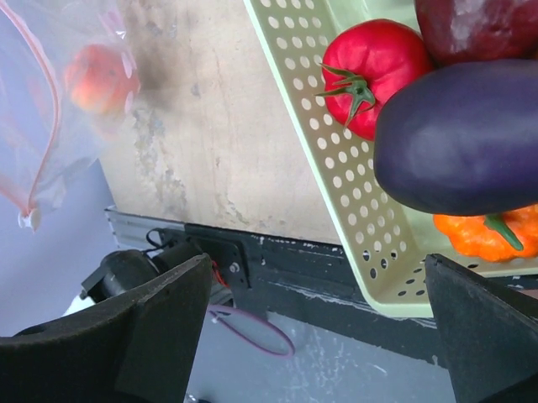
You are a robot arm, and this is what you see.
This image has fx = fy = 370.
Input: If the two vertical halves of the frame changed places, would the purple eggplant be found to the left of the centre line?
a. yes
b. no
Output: a
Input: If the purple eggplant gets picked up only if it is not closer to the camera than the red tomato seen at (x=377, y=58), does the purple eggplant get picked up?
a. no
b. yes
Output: a
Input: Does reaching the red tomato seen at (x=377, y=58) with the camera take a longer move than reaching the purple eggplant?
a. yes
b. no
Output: a
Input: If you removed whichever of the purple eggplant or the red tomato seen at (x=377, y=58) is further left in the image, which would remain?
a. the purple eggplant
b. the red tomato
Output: a
